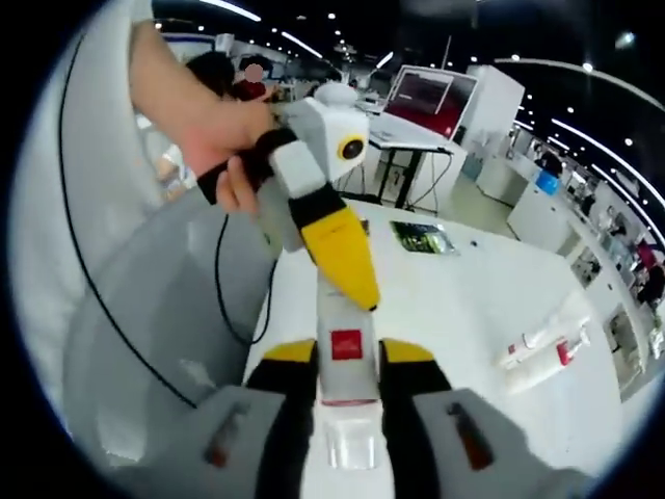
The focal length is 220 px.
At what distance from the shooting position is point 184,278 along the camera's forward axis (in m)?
0.201

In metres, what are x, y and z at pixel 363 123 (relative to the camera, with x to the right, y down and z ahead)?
(0.013, -0.102, 0.165)

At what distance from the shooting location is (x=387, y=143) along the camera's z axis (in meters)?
0.444

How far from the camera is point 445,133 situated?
0.523 m

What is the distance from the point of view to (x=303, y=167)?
0.367 feet

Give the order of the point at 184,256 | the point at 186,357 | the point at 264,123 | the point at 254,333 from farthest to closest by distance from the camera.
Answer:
the point at 254,333
the point at 184,256
the point at 186,357
the point at 264,123

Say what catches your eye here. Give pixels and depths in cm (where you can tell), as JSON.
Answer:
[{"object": "tubes", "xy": [541, 351]}, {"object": "packet", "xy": [423, 238], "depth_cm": 48.9}]

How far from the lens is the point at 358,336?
0.323ft

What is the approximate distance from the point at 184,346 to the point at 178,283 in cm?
7.3

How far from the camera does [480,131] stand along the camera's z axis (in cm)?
334.4

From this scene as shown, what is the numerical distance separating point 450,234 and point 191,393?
62.1cm

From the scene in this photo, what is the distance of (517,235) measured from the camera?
2.324 meters

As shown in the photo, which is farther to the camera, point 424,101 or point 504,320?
point 424,101

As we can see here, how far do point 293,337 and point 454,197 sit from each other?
303.7 cm

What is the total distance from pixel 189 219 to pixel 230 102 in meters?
0.158

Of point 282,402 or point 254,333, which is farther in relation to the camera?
point 254,333

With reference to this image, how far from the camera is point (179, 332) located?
0.172 metres

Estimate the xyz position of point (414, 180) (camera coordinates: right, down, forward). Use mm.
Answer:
(656, -621, 2017)
